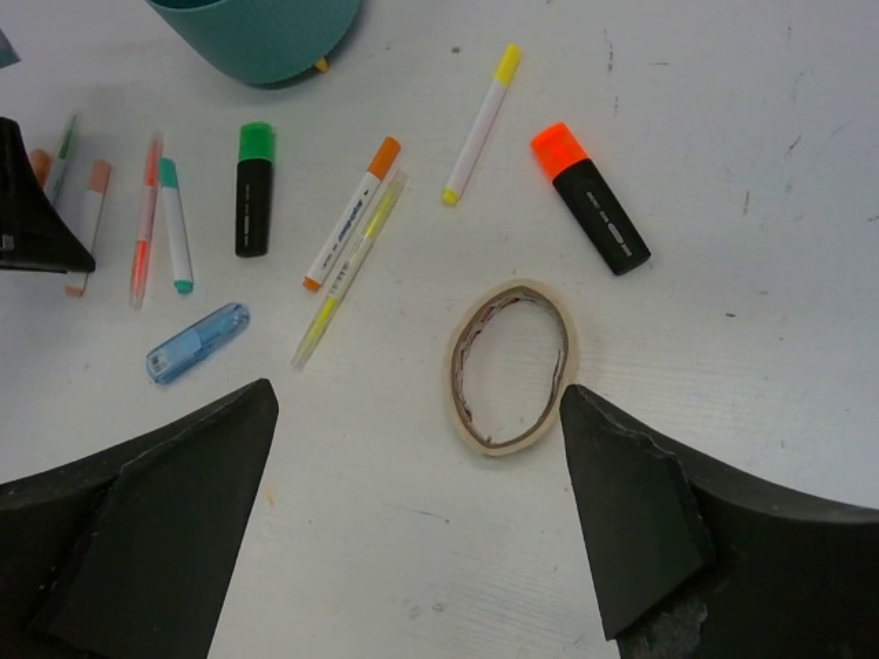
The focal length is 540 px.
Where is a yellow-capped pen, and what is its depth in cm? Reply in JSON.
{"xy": [511, 58], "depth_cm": 37.3}
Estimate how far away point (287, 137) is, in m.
0.419
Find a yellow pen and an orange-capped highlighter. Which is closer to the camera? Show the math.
Yellow pen: at (346, 275), depth: about 36.8 cm
Orange-capped highlighter: at (574, 177), depth: about 32.9 cm
Compare the depths: 32.9 < 36.8
Closer: orange-capped highlighter
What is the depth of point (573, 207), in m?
0.332
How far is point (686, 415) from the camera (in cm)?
29.5
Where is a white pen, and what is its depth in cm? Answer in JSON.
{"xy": [181, 264], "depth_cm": 41.1}
